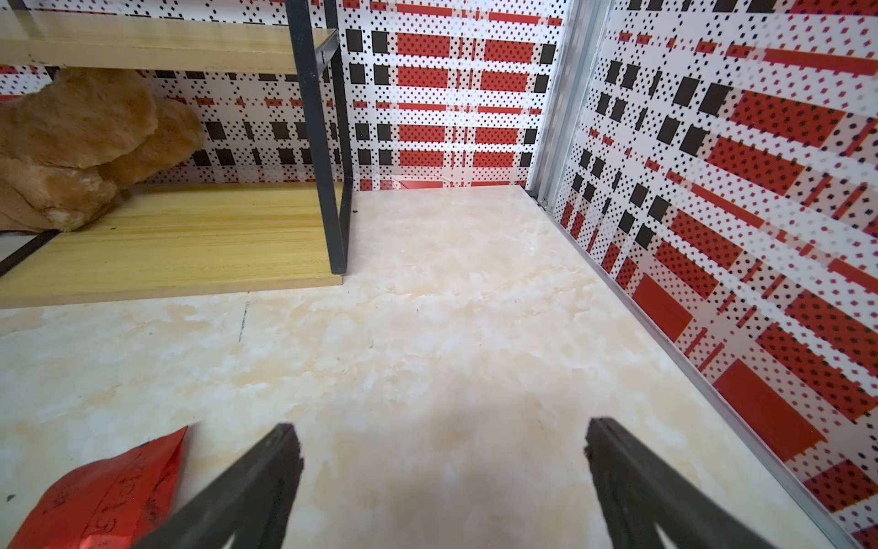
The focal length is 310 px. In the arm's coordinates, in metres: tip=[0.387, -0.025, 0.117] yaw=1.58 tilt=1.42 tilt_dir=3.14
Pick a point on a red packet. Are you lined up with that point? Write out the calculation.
Red packet: pixel (109, 494)
Spot straight below the gripper: below the image
Gap right in the image ≈ -0.164 m
Gap up in the image ≈ 0.017 m
Image right, in the arm's axes = (cos(yaw), sin(yaw)) = (cos(1.58), sin(1.58)) = (-0.009, 1.000)
Image up, in the arm's axes = (-sin(yaw), cos(yaw)) = (-1.000, -0.009)
Move = gap right · image right + gap up · image up = -0.164 · (-0.009, 1.000) + 0.017 · (-1.000, -0.009) = (-0.016, -0.164) m
Target = tip + move = (0.387, -0.025) + (-0.016, -0.164) = (0.371, -0.189) m
Length of the move = √((-0.016)² + (-0.164)²) = 0.165 m
Lined up (within 0.02 m)? 0.165 ≥ 0.02, so no
